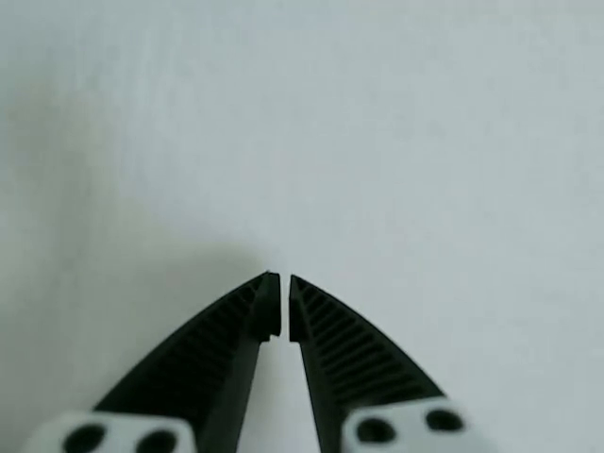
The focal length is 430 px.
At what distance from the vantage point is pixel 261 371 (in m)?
0.179

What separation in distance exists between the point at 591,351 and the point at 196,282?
168mm

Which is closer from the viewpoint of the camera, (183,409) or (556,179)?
(183,409)

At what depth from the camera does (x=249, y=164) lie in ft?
0.595

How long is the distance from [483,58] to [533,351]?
0.418 feet

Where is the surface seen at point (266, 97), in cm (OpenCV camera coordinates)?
(-1.5, -5.6, 18.4)

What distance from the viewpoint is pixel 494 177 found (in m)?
0.184

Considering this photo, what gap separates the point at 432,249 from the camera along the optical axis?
0.596 feet

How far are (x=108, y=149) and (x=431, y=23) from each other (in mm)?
151

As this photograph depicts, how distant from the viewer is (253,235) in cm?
17.9

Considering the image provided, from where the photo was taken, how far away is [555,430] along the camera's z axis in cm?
17.5

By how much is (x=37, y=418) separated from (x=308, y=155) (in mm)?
152

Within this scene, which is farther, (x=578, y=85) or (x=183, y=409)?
(x=578, y=85)

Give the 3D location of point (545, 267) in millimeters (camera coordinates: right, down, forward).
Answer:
(104, 17, 183)

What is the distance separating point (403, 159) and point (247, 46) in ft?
0.275

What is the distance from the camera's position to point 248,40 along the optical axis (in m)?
0.187

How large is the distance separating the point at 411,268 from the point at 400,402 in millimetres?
103

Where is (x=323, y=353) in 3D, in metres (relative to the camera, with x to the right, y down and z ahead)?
(0.005, 0.029, 0.098)

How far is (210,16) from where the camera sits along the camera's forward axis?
18.9 centimetres

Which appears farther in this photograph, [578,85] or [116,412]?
[578,85]

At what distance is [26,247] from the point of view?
17.2cm
